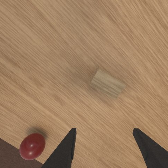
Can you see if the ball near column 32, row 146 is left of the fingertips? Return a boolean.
True

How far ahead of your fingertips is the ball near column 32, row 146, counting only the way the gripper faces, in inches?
1.8 inches

